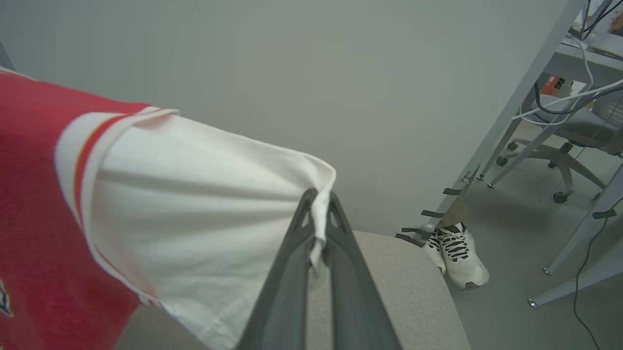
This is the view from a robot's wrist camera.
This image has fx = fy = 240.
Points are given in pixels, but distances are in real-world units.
distance from point (328, 58) to point (414, 17)?
My estimate is 0.165 metres.
Let me know the depth of point (414, 17).
Estimated at 0.416 metres.
Is point (513, 237) at less than 0.7 metres from the camera?
No.
Point (275, 80) is how far from the camera?
0.507 metres or so.
For this image, determine the depth of point (535, 267).
Estimated at 0.964 metres.
Where along the depth axis is point (547, 24), counting from the camera?
Somewhere near 0.390 metres.
please estimate depth for point (328, 58)
0.470 metres from the camera.
Tell me the distance from the camera to point (207, 65).
0.503 metres or so.
